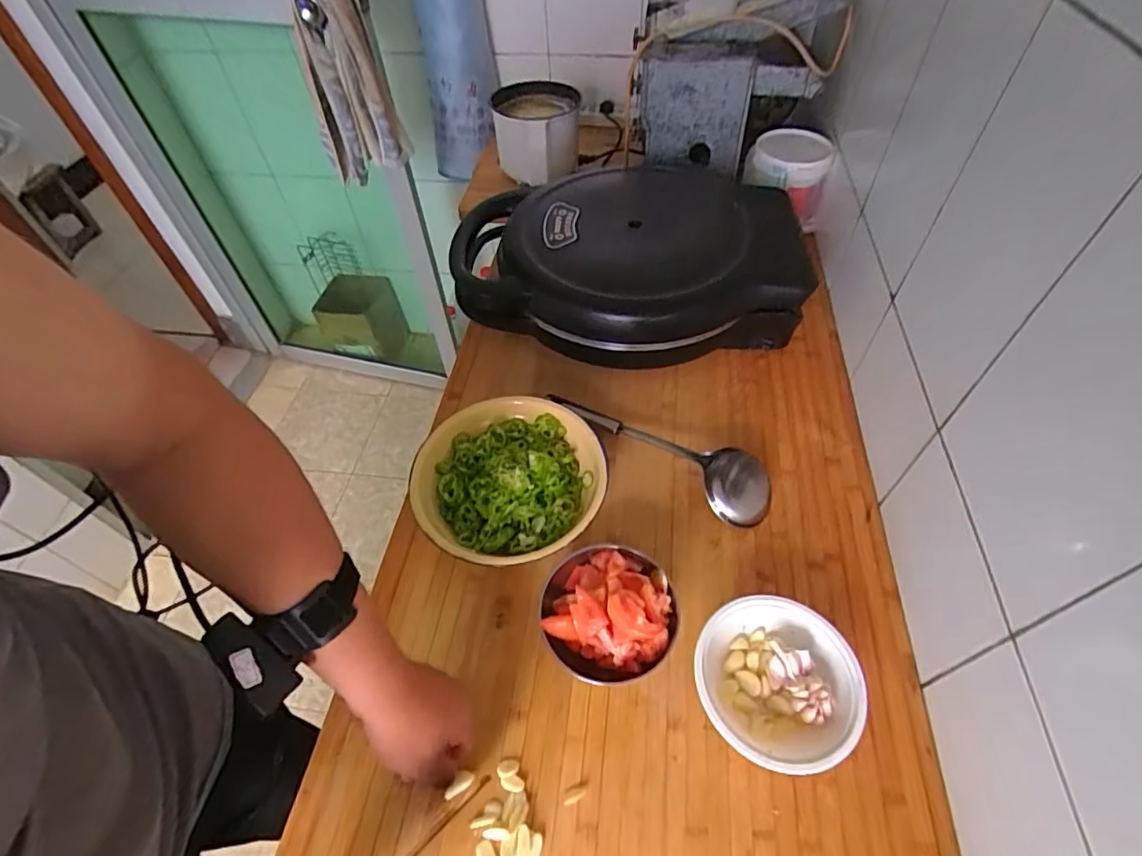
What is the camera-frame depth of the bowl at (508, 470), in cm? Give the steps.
Edges: (408, 483), (608, 483)
Physical size across the line of sight ≈ 23.6 cm
Apparent size = 608 − 408 = 200 px
Focal length ≈ 550 px
Distance = focal length × physical size ÷ apparent size = 550 × 23.6 ÷ 200 = 64.9 cm
